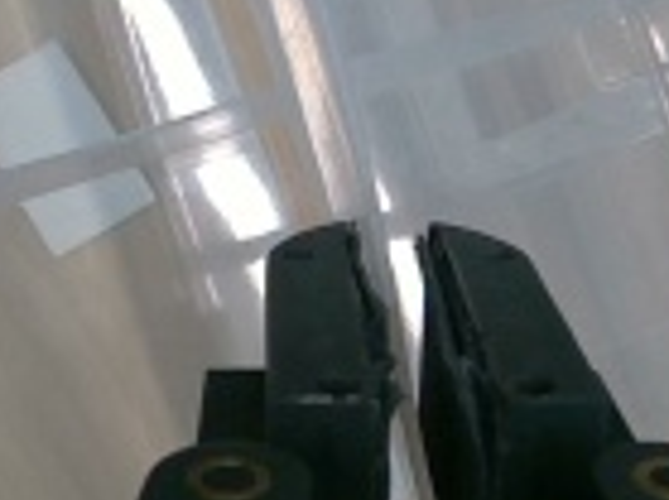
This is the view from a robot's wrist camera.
Prompt: What's the camera depth reading for the spot at pixel x=445, y=112? (Unit: m) Digits only.
Response: 0.289

Prompt: Say how far the spot at pixel x=382, y=60 is from the spot at pixel x=555, y=420. (Unit: m) Digits only.
Response: 0.218

Prompt: Next, the distance between the spot at pixel x=69, y=396 and the spot at pixel x=31, y=151. (Unit: m) Digits only.
Response: 0.067

Prompt: need distance the spot at pixel x=50, y=204 to the spot at pixel x=445, y=112
(Unit: m) Digits only.
Response: 0.111

Prompt: Depth reading at the spot at pixel x=50, y=204? (Unit: m) Digits only.
Response: 0.280

Prompt: What depth would a depth sensor at the camera report for the spot at pixel x=555, y=420? (Unit: m) Digits only.
Response: 0.076

Prompt: Does the camera see the spot at pixel x=382, y=60 at a greater distance than the spot at pixel x=512, y=497? Write 1 for yes and 0 for no.
Response: 1

